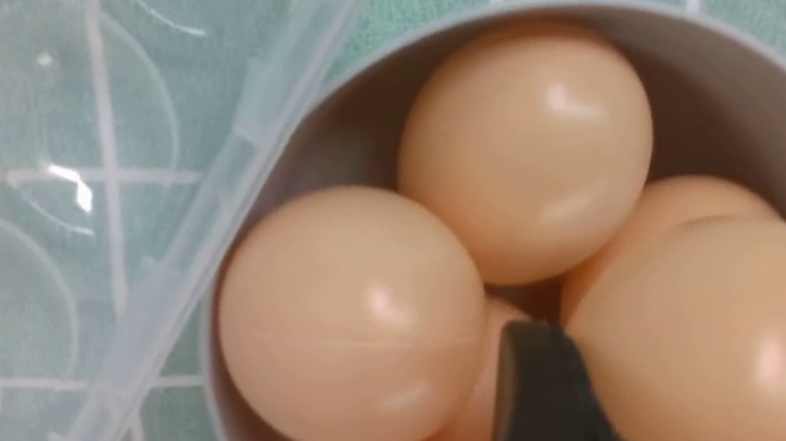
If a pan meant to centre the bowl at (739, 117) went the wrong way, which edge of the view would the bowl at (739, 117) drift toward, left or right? right
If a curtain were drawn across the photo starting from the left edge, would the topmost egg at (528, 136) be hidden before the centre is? no
